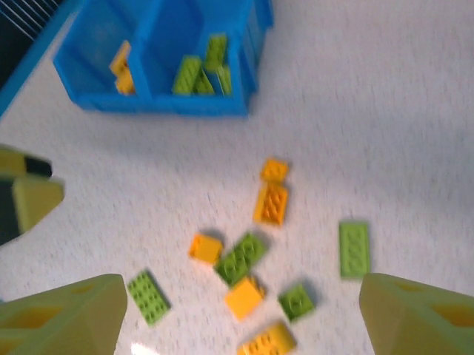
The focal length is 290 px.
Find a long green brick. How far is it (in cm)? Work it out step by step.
Position in the image: (249, 251)
Opposite edges: (222, 278), (260, 239)
Apparent size = √((260 - 222)² + (278 - 239)²) = 54 px
True size ≈ 6.5 cm
Distance from the camera = focal length × true size / apparent size = 290 × 6.5 / 54 = 34.9 cm
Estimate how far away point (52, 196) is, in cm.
19.6
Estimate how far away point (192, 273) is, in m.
0.377
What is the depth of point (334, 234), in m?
0.348
